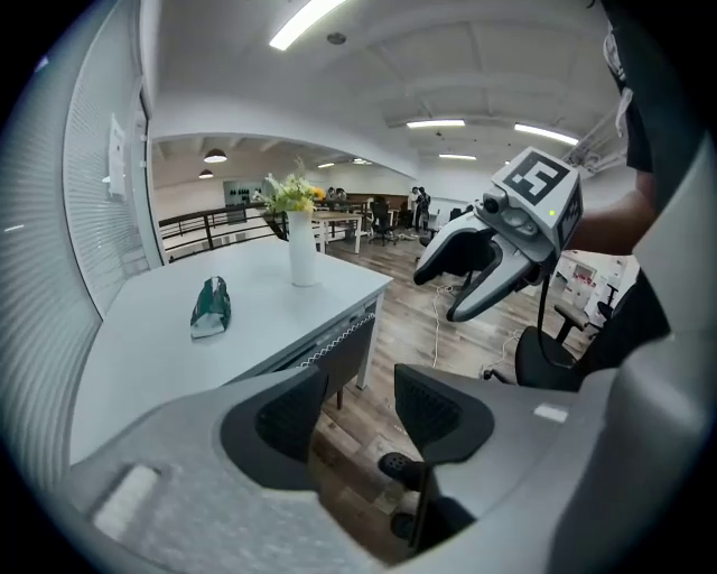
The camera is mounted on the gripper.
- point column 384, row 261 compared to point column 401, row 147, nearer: point column 384, row 261
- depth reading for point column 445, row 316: 5.6 ft
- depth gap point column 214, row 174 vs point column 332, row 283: 7.6 ft
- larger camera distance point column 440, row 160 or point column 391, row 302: point column 440, row 160
